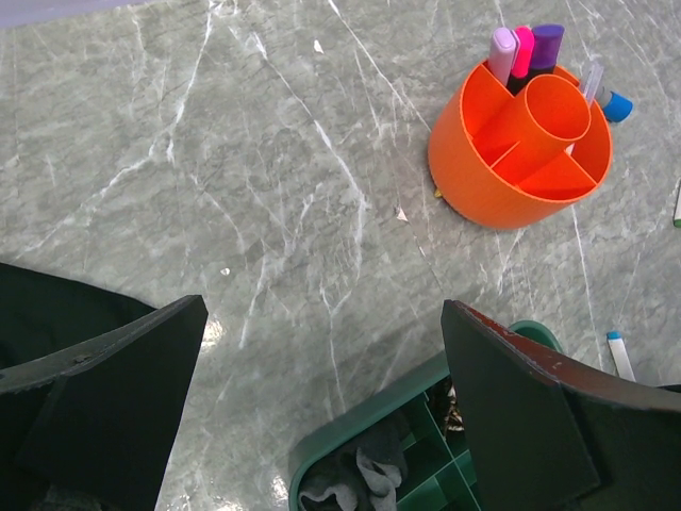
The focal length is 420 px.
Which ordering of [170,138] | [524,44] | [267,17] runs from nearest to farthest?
[524,44]
[170,138]
[267,17]

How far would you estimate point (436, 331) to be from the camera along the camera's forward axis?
0.398 meters

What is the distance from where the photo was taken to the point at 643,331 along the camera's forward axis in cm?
45.8

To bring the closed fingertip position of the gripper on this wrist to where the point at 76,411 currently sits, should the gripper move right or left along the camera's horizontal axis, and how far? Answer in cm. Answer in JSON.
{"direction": "left", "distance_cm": 4.3}

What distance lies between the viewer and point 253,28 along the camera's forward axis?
41.8cm

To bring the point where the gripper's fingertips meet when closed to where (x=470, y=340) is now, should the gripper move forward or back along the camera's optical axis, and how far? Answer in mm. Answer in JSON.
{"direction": "back", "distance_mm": 31}

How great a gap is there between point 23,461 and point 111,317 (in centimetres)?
27.6

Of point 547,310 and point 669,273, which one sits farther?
point 669,273

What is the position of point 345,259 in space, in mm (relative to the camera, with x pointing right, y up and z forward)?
(6, -1, 391)

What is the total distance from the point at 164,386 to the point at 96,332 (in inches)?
9.14

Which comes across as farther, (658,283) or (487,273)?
(658,283)

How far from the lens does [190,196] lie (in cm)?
36.7

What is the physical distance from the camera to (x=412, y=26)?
1.538ft

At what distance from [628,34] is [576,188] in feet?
1.157

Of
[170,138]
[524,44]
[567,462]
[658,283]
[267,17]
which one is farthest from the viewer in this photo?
[658,283]

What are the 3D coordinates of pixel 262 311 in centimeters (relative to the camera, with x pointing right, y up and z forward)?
(-6.7, -4.6, 36.2)

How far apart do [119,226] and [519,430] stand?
349mm

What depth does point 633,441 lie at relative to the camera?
0.175ft

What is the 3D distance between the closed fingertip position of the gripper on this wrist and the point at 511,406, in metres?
0.075

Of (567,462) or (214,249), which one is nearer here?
(567,462)

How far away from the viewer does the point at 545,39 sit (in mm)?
350

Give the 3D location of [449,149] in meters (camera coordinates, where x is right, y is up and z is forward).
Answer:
(0.098, 0.097, 0.370)

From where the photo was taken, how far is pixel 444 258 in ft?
1.367

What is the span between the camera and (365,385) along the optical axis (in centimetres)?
37.0

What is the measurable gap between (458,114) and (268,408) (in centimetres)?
29.4

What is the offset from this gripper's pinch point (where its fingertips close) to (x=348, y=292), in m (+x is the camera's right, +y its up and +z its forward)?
(0.015, -0.014, 0.235)

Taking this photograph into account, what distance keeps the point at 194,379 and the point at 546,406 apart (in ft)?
1.027
